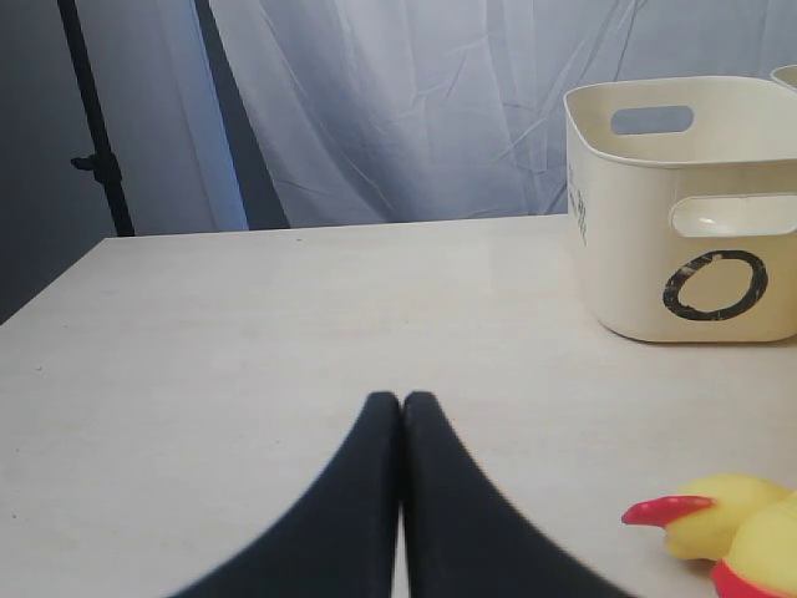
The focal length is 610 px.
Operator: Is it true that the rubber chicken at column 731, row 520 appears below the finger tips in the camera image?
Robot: yes
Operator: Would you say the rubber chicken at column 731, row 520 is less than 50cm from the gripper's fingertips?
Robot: yes
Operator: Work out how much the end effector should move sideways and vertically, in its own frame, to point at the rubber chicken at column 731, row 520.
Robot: right by 14.1cm, down by 12.0cm
